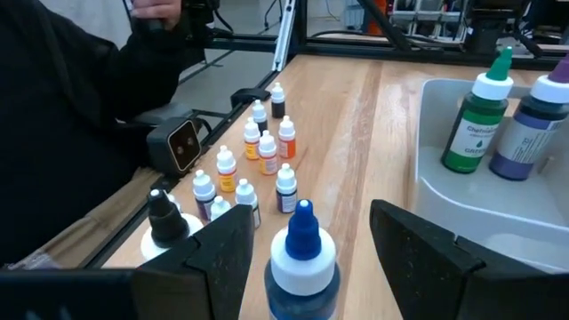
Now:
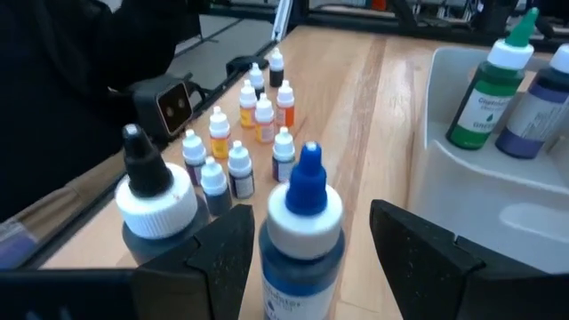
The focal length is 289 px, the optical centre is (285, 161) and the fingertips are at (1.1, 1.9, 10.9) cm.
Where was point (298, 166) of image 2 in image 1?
[295, 219]
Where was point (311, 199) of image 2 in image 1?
[307, 246]
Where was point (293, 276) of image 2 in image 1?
[296, 312]
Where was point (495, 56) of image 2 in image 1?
[479, 88]
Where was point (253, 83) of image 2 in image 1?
[256, 117]
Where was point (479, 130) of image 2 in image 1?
[471, 155]
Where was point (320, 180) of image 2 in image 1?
[313, 230]
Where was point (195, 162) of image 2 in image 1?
[204, 198]
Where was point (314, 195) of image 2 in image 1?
[309, 242]
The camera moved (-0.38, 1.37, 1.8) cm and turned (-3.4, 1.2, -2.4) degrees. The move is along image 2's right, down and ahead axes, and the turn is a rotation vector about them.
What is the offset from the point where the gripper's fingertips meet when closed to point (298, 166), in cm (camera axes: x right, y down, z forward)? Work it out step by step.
In image 1: (295, 219)
Lens distortion: small
Without the rotation = (295, 219) rotated by (3.4, -1.2, 2.4) degrees = (287, 202)
Shift in y = 202 - 166 = 36 px
Pixels from centre = 202 - 161 = 41 px
Depth = (focal length · move down - pixels from centre · move ahead) / shift = (289 · 1.37 - 41 · 1.8) / 36 = (395.93 - 73.8) / 36 = 322.13 / 36 = 8.9 cm
Right of the camera = (x - centre x) · depth / focal length = (298 - 285) · 8.9 / 289 = 0.4 cm
Down from the camera = (y - centre y) · depth / focal length = (166 - 161) · 8.9 / 289 = 0.2 cm
Offset = (right, down, depth) - fingertips = (0.4, 0.2, 8.9) - (1.1, 1.9, 10.9) = (-0.7, -1.7, -2.0) cm
Would the fingertips close on that exact spot? no
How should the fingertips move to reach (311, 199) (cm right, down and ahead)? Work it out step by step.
In image 1: (307, 246)
Lens distortion: small
Without the rotation = (307, 246) rotated by (3.4, -1.2, 2.4) degrees = (297, 228)
Shift in y = 228 - 199 = 29 px
Pixels from centre = 228 - 161 = 67 px
Depth = (focal length · move down - pixels from centre · move ahead) / shift = (289 · 1.37 - 67 · 1.8) / 29 = (395.93 - 120.6) / 29 = 275.33 / 29 = 9.5 cm
Right of the camera = (x - centre x) · depth / focal length = (311 - 285) · 9.5 / 289 = 0.9 cm
Down from the camera = (y - centre y) · depth / focal length = (199 - 161) · 9.5 / 289 = 1.2 cm
Offset = (right, down, depth) - fingertips = (0.9, 1.2, 9.5) - (1.1, 1.9, 10.9) = (-0.2, -0.7, -1.4) cm
Would the fingertips close on that exact spot? maybe
